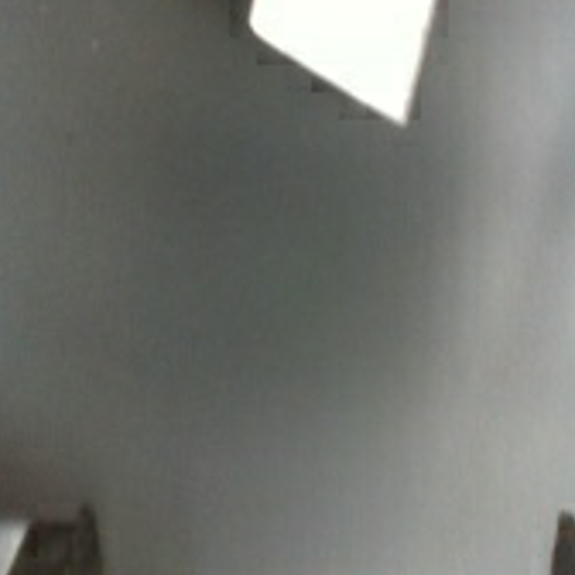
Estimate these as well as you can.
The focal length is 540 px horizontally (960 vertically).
Measured from the camera, the spot at pixel column 142, row 172 is 14 centimeters away.
The spot at pixel column 59, row 443 sits 14 centimeters from the camera.
The range from the camera to the spot at pixel column 272, row 138 is 14 centimeters.
